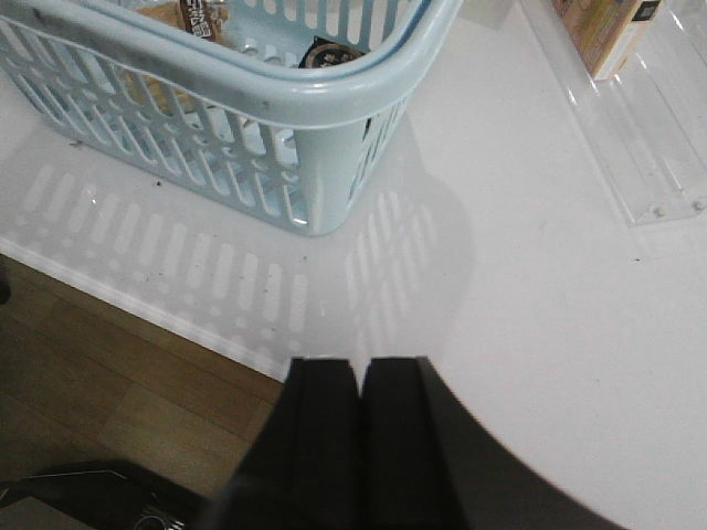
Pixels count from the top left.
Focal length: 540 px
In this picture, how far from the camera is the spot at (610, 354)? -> ~367 mm
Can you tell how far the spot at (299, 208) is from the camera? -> ~360 mm
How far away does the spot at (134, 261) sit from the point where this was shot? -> ~384 mm
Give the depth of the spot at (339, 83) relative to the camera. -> ~216 mm
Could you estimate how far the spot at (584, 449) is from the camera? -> ~339 mm
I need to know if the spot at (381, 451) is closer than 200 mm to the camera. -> Yep
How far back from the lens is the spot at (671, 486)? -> ~331 mm
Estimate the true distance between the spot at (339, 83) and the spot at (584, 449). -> ~270 mm
